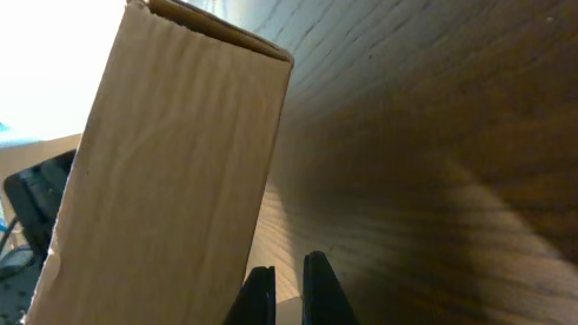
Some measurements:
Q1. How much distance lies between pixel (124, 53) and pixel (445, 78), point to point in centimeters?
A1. ~7.7 cm

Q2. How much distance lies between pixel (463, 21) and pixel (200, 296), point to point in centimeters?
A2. ~8.7 cm

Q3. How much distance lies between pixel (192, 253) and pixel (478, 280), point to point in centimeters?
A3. ~7.3 cm

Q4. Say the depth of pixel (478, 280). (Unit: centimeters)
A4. ~10.0 cm

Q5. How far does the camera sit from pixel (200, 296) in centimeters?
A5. ~9.2 cm

